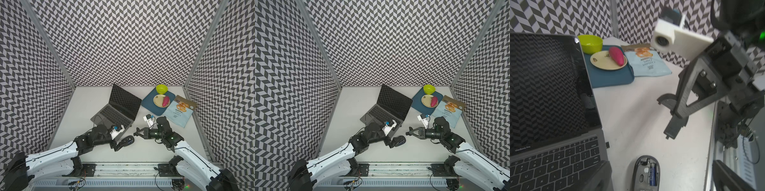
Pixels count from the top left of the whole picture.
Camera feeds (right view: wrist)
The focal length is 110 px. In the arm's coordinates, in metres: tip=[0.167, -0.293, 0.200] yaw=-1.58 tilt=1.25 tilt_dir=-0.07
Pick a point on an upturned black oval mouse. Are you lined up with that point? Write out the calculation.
Upturned black oval mouse: pixel (646, 173)
Spot straight below the gripper: (635, 189)
Error right in the image: about 0.021 m
Error up in the image: about 0.026 m
Image right, in the arm's axes = (cos(yaw), sin(yaw)) = (cos(-1.58), sin(-1.58)) = (-0.009, -1.000)
Image up, in the arm's axes = (-sin(yaw), cos(yaw)) = (1.000, -0.009)
Move = error right * image right + error up * image up = 0.021 * (-0.009, -1.000) + 0.026 * (1.000, -0.009) = (0.026, -0.021) m
Target = tip + move = (0.167, -0.293) + (0.026, -0.021) = (0.193, -0.314) m
Distance to move = sqrt(0.026^2 + (-0.021)^2) = 0.033 m
Lined up (within 0.02 m)? 0.033 >= 0.02, so no
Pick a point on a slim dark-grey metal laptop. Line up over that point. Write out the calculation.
Slim dark-grey metal laptop: pixel (541, 165)
Spot straight below the gripper: (635, 189)
Error right in the image: about -0.193 m
Error up in the image: about 0.031 m
Image right, in the arm's axes = (cos(yaw), sin(yaw)) = (cos(-1.58), sin(-1.58)) = (-0.009, -1.000)
Image up, in the arm's axes = (-sin(yaw), cos(yaw)) = (1.000, -0.009)
Move = error right * image right + error up * image up = -0.193 * (-0.009, -1.000) + 0.031 * (1.000, -0.009) = (0.033, 0.193) m
Target = tip + move = (0.167, -0.293) + (0.033, 0.193) = (0.200, -0.100) m
Distance to move = sqrt(0.033^2 + 0.193^2) = 0.196 m
Already lined up (within 0.02 m)? 0.196 >= 0.02, so no
